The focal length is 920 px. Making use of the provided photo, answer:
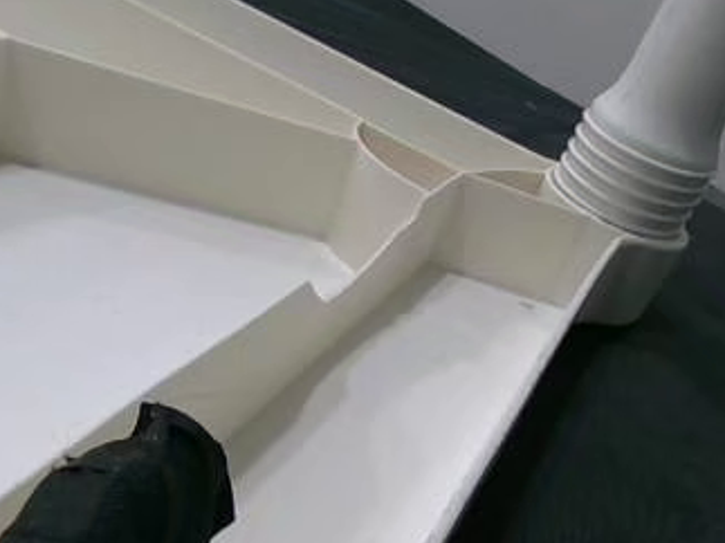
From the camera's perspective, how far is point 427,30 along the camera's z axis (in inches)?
25.67

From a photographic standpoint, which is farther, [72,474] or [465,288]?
[465,288]

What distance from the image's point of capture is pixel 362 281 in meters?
0.256

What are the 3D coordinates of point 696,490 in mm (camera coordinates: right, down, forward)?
(96, 63, 251)

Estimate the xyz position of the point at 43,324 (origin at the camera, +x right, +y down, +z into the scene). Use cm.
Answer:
(-7.6, 1.3, 22.5)

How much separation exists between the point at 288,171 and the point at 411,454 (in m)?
0.114

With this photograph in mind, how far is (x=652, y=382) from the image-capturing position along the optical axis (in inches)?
11.91

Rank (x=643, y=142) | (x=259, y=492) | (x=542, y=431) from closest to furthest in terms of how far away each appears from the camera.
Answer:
1. (x=259, y=492)
2. (x=542, y=431)
3. (x=643, y=142)

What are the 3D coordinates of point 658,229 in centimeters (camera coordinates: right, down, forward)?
(10.5, -1.5, 31.8)

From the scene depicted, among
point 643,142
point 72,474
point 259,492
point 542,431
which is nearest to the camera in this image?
point 72,474

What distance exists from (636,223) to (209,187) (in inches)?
5.71

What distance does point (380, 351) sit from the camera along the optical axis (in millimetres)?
256

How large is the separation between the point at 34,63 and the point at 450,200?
0.131 metres

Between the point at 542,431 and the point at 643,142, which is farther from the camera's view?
the point at 643,142

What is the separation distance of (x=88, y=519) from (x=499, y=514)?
157 mm

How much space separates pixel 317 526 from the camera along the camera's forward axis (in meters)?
0.188

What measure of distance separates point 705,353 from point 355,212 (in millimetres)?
149

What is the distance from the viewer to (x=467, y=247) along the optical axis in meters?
0.314

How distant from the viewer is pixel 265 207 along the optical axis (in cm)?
30.1

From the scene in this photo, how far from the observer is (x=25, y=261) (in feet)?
0.807

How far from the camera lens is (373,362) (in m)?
0.250

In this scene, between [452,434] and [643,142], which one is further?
[643,142]

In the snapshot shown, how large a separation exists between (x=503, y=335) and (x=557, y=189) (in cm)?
7.0
